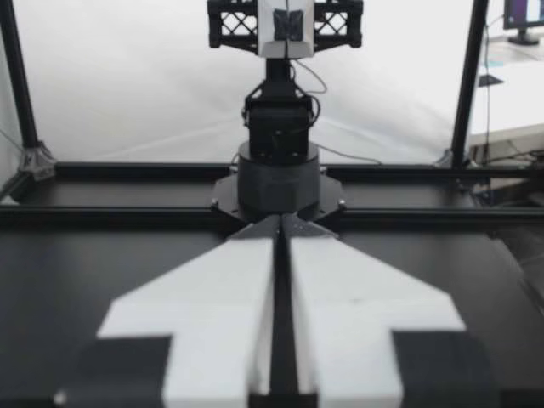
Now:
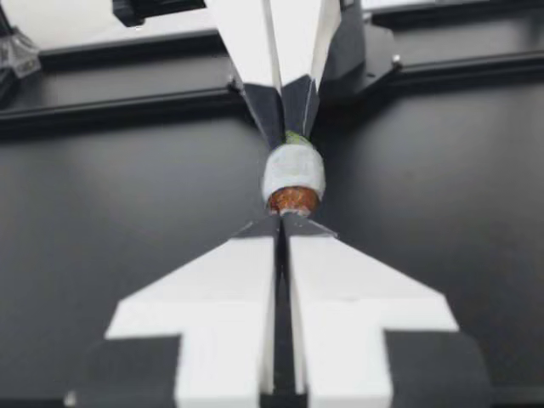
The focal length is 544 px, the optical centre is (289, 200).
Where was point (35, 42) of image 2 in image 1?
[54, 155]
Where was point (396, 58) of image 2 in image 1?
[342, 202]
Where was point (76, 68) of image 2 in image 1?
[85, 179]
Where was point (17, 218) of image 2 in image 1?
[29, 287]
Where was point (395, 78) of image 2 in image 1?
[340, 216]
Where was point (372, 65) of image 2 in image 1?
[323, 204]
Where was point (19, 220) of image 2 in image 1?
[30, 289]
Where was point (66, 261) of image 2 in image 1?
[69, 322]
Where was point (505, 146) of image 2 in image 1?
[414, 273]
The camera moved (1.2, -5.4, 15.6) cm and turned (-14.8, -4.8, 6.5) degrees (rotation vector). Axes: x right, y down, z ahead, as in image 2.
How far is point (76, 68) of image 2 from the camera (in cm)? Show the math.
Match in image 1: (85, 179)
Lens distortion: small
Corrected for the turn = (85, 179) rotated by (14.8, 4.8, -6.5) degrees = (120, 58)
Shift in x = 120 - 76 = 44 px
Pixels from centre = 120 - 289 = -169 px
Depth = (focal length · move right - pixels from centre · move ahead) / shift = (544 · 1.2 - (-169) · 15.6) / 44 = (652.8 - (-2636.4)) / 44 = 3289.2 / 44 = 74.8 cm
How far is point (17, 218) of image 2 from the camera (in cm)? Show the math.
Match in image 1: (29, 287)
Lens distortion: small
Corrected for the turn = (29, 287) rotated by (14.8, 4.8, -6.5) degrees = (89, 170)
Shift in x = 89 - 17 = 72 px
Pixels from centre = 89 - 289 = -200 px
Depth = (focal length · move right - pixels from centre · move ahead) / shift = (544 · 1.2 - (-200) · 15.6) / 72 = (652.8 - (-3120)) / 72 = 3772.8 / 72 = 52.4 cm
